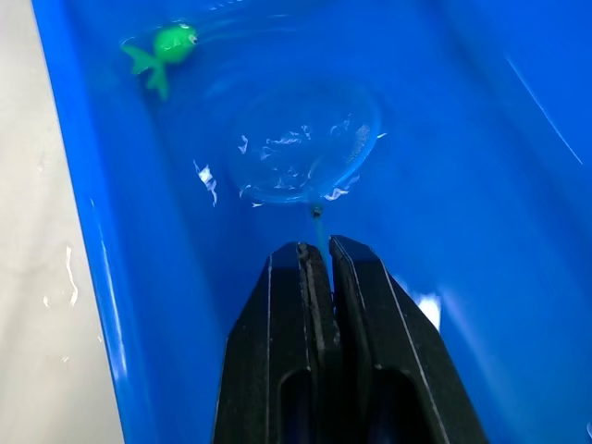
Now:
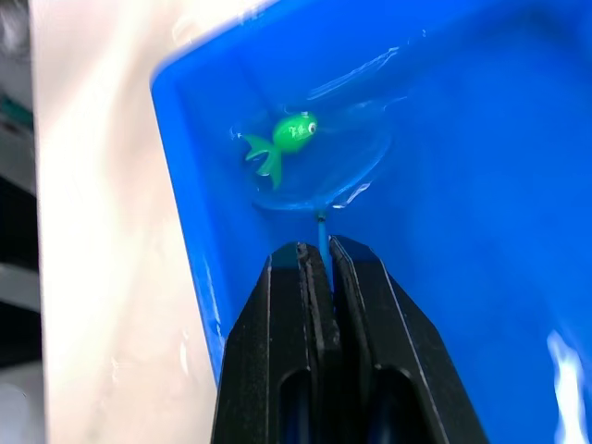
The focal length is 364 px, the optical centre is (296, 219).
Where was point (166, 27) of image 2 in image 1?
out of view
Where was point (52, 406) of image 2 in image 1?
out of view
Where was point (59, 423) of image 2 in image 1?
out of view
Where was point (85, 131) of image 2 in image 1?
out of view
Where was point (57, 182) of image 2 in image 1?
out of view
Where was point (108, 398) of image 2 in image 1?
out of view
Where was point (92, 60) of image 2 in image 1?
out of view
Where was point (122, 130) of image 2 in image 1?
out of view
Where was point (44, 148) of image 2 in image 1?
out of view
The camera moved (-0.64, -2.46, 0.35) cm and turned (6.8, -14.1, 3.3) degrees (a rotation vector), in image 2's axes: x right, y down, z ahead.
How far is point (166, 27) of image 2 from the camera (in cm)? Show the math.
In image 1: out of view, so can't triangulate
Estimated depth ≈ 31.4 cm
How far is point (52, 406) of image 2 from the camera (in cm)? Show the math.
In image 1: out of view, so can't triangulate
Estimated depth ≈ 20.6 cm
